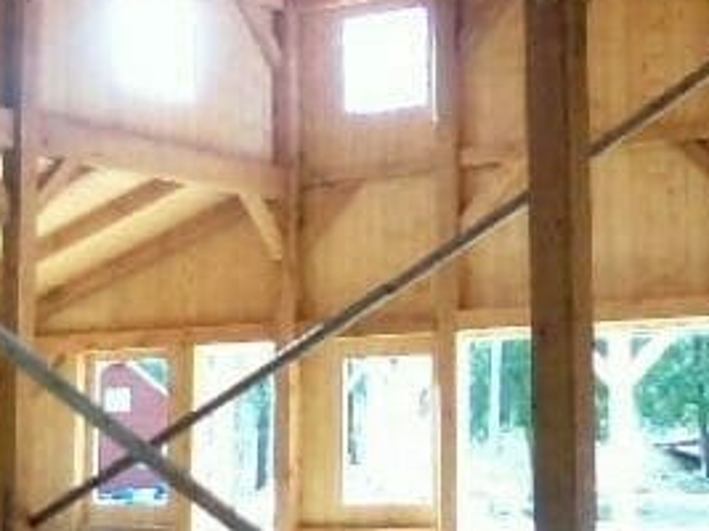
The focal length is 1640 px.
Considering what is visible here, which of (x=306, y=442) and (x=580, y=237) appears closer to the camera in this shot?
(x=580, y=237)

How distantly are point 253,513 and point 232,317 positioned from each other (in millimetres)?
1764

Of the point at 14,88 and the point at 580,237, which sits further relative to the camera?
the point at 14,88

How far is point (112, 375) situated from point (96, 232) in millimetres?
2103

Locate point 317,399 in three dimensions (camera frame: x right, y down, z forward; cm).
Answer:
(-32, 115, 1405)

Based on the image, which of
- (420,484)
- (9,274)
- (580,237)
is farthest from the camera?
(420,484)

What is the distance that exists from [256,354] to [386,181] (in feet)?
6.54

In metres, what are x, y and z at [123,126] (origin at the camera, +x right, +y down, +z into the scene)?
(-1.75, -1.06, 12.45)

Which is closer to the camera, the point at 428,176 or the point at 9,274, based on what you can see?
the point at 9,274

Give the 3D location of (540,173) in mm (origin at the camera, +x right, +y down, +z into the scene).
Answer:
(727, -358, 6380)

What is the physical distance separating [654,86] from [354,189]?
110 inches

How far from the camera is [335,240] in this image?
14.0m

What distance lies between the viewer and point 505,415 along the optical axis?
2523 cm

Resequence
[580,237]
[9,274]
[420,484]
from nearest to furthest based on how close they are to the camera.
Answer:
1. [580,237]
2. [9,274]
3. [420,484]

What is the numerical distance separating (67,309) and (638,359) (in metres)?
5.80

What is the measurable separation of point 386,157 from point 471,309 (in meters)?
1.51

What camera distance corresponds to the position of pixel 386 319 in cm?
1377

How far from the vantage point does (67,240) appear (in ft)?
45.1

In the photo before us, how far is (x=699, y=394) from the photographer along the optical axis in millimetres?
24900

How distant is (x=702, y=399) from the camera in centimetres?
2487

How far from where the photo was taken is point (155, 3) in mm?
12957

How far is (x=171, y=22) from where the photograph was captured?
1313cm

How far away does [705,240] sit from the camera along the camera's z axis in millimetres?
12423
